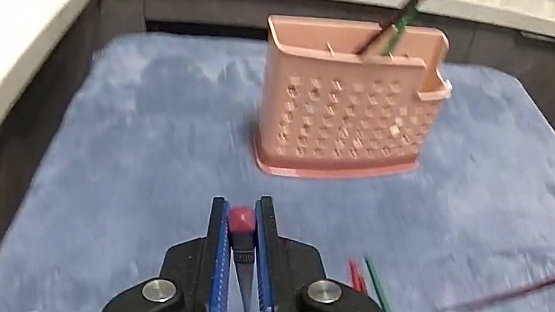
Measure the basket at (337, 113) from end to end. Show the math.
Physical size ≈ 16.2 cm
Opposite edges: (347, 177), (360, 22)
Apparent size = sqrt((360 - 347)^2 + (177 - 22)^2) = 156 px
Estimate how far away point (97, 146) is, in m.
0.438
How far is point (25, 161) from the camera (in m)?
0.513
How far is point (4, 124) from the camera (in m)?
0.449
